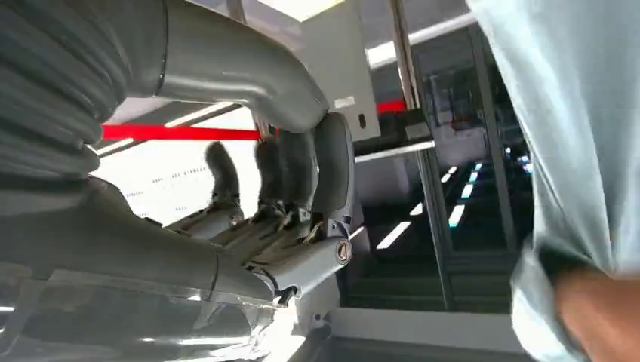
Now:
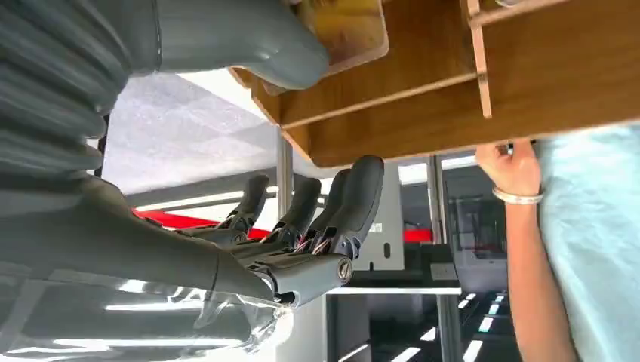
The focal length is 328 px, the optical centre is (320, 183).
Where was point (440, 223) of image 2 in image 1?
[411, 89]
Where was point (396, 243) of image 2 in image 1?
[370, 113]
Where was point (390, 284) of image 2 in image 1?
[369, 150]
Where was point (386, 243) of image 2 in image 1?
[361, 115]
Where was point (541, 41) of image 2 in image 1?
out of view
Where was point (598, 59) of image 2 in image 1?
out of view
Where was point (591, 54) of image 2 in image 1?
out of view
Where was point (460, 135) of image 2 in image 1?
out of view
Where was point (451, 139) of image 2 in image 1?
out of view
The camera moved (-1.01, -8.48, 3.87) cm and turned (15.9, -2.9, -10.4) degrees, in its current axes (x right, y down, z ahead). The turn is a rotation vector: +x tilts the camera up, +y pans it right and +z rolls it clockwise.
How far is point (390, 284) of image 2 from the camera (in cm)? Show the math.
Same point in image 1: (369, 150)
Lens distortion: small
Corrected for the turn = (369, 150) rotated by (-15.9, 2.9, 10.4) degrees = (384, 253)
Parallax in y = 253 - 284 = -31 px
Pixels from centre = 253 - 183 = 70 px
Depth = (focal length × move down - pixels from centre × move ahead) / parallax = (328 × (-8.48) - 70 × 3.87) / (-31) = (-2781.44 - 270.9) / (-31) = -3052.34 / (-31) = 98.5 cm
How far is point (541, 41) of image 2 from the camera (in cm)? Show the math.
Same point in image 1: out of view, so can't triangulate
Depth by eye ≈ 15.0 cm
